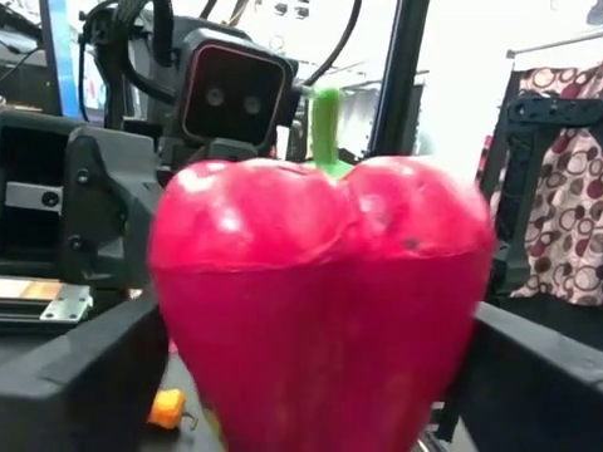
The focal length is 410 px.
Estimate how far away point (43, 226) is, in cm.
15.9
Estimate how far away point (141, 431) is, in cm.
8.6
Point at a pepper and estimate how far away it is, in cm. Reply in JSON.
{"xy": [322, 289], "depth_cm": 6.7}
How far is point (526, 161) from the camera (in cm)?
59.1
